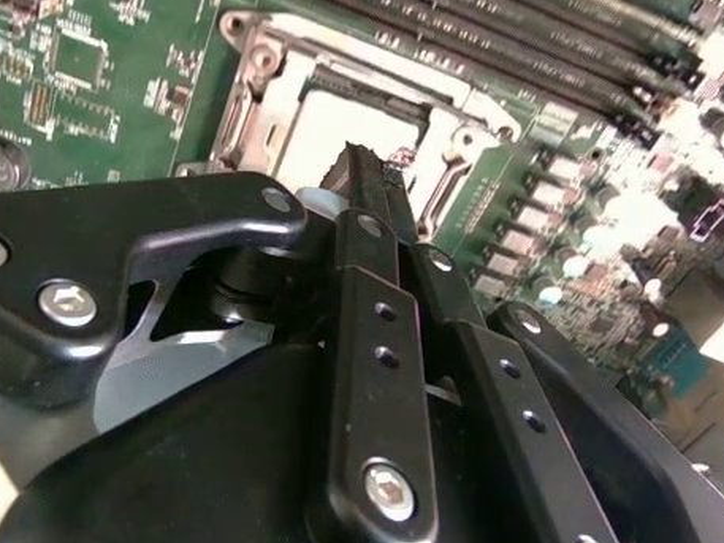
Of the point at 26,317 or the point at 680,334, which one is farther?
the point at 680,334

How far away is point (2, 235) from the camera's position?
0.072 metres

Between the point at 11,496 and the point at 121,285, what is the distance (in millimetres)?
26

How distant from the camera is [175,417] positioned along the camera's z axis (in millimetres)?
69

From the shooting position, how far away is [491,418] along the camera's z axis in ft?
0.279

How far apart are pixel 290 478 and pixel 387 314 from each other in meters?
0.033

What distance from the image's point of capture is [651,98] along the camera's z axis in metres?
0.189

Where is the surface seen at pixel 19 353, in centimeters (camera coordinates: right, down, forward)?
(-3.6, 0.9, 6.4)

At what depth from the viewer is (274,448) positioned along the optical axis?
72 millimetres

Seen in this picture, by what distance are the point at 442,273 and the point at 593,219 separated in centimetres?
12.0

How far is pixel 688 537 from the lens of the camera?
8.9 centimetres

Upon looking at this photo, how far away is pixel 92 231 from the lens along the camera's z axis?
8.1cm

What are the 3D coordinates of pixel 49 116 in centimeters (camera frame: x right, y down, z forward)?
(-10.7, -5.3, 20.4)

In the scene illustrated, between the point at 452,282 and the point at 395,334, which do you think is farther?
the point at 452,282

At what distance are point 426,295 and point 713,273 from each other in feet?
0.553

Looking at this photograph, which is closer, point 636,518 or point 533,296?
point 636,518

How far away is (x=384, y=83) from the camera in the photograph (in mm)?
195
